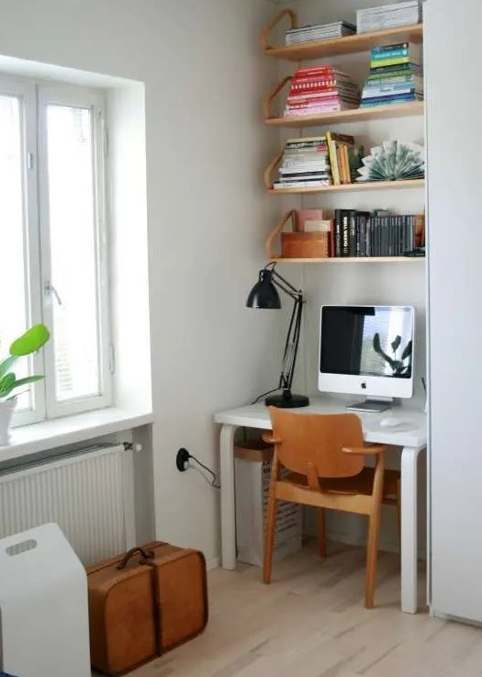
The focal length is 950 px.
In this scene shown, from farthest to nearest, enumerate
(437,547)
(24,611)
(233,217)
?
(233,217)
(437,547)
(24,611)

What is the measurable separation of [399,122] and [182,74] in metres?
1.00

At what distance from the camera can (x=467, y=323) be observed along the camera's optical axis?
3.46 meters

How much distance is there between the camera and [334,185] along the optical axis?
13.6 ft

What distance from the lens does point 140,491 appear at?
3.94 m

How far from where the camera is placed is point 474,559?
11.5ft

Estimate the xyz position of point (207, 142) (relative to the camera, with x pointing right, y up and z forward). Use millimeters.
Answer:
(-146, 839, 4098)

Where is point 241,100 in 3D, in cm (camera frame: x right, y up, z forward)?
(0, 107, 429)

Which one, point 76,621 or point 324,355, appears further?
point 324,355

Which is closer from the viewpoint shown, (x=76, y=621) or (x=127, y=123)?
(x=76, y=621)

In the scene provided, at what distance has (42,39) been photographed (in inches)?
132

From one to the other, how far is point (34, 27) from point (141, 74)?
538 mm

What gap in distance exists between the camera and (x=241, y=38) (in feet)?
14.0

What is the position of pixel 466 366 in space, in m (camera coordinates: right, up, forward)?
(0.82, -0.10, 3.47)

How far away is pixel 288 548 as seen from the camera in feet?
14.5

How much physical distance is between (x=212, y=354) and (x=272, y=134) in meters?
1.11

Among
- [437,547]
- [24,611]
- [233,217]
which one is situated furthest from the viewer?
[233,217]

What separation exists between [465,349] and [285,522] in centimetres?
136

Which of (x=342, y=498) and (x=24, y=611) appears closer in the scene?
(x=24, y=611)

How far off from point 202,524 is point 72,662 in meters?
1.31

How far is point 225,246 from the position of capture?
13.9 ft

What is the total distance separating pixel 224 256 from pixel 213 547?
130 cm

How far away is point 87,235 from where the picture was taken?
3871 millimetres
